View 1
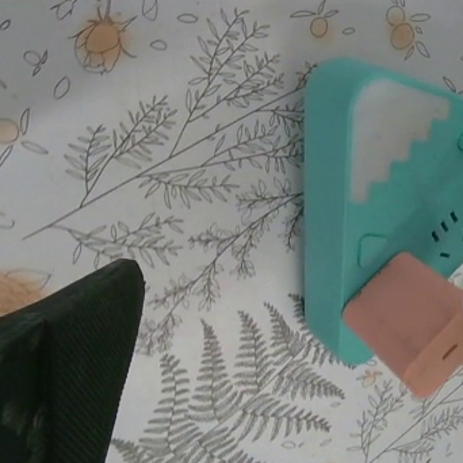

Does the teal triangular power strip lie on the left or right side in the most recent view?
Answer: Right
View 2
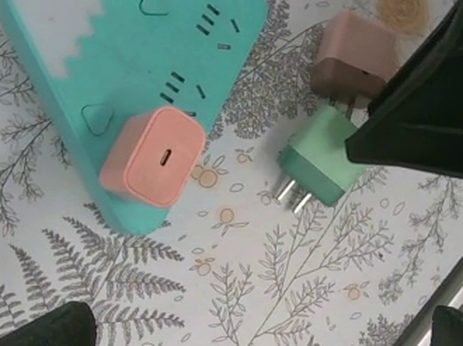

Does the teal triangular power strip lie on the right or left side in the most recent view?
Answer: Left
